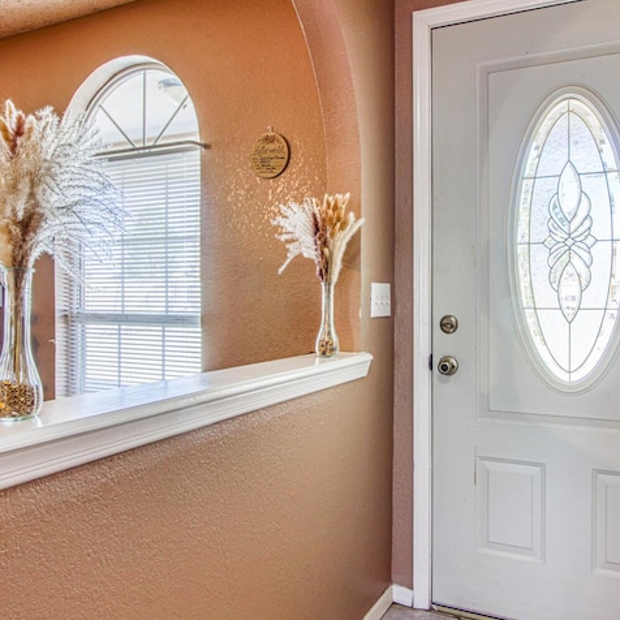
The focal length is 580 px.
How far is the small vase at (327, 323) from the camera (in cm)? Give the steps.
Edge pixels: (327, 282), (327, 358)
Real size ≈ 24.6 cm
Size in pixels = 358 - 282 = 76 px
Distance from the camera = focal length * real size / size in pixels = 580 * 24.6 / 76 = 187.7 cm
